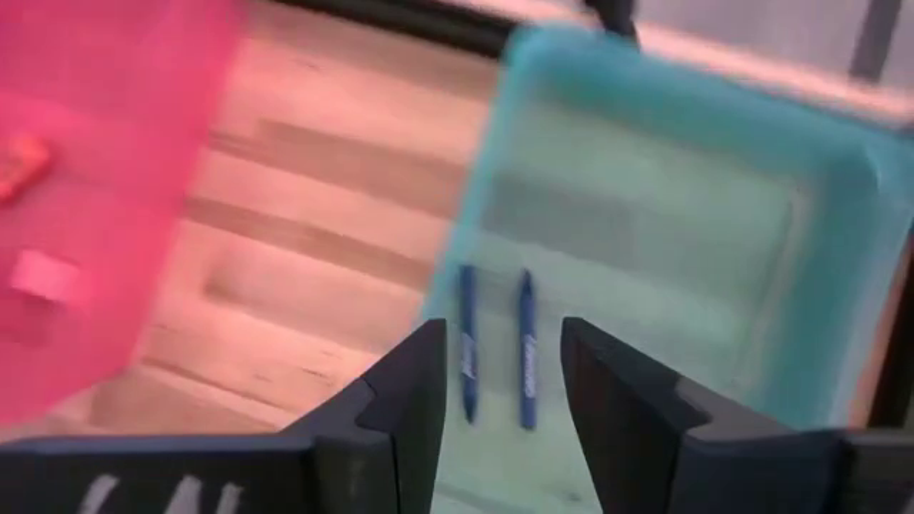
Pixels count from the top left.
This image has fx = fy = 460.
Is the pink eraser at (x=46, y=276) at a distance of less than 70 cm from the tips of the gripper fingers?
yes
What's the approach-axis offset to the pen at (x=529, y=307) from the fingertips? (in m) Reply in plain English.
In the pointing direction, the distance still to close between the jaws and the pen at (x=529, y=307) is 0.142 m.
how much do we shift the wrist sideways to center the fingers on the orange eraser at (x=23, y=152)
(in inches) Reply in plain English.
The TCP must translate sideways to align with the orange eraser at (x=23, y=152), by 11.2 in to the left.
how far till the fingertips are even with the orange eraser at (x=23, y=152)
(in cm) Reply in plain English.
The fingertips would draw level with the orange eraser at (x=23, y=152) after a forward move of 19.0 cm.
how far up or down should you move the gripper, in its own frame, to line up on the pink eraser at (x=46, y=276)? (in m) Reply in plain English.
For the arm to point straight at the pink eraser at (x=46, y=276), its up/down shift in the gripper frame is 0.050 m down.
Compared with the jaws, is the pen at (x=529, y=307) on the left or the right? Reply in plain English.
Horizontally, the pen at (x=529, y=307) is offset from the gripper to the right.
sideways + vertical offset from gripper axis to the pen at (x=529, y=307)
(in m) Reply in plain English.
To line the gripper up with the pen at (x=529, y=307) in its own frame, it should move 0.025 m to the right and 0.064 m down.
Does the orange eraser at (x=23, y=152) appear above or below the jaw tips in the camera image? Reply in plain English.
The orange eraser at (x=23, y=152) appears above the jaw tips in the camera image.
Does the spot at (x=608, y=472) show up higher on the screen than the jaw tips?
No.
